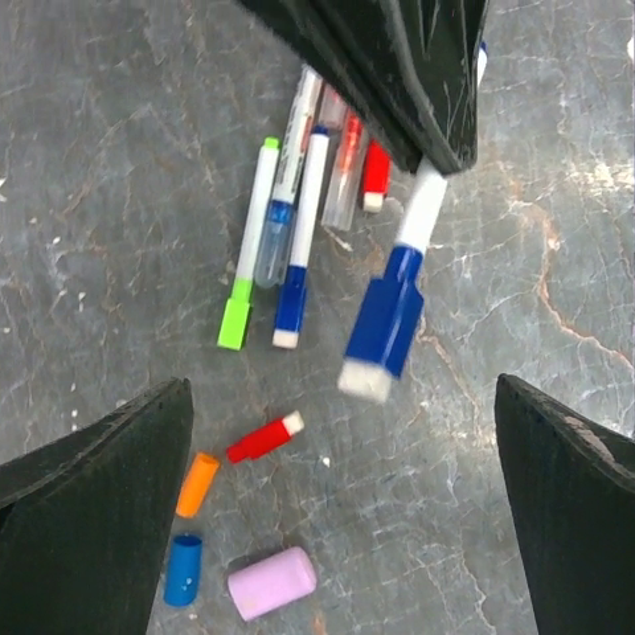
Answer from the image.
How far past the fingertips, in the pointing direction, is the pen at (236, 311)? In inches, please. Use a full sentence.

Measured along the approach axis, the fingertips are short of the pen at (236, 311) by 4.0 inches.

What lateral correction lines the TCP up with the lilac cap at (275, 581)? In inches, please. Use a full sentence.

The arm's lateral step to align the jaws with the lilac cap at (275, 581) is 1.3 inches left.

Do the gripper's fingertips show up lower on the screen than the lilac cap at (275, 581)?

Nope.

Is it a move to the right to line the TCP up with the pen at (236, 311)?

nope

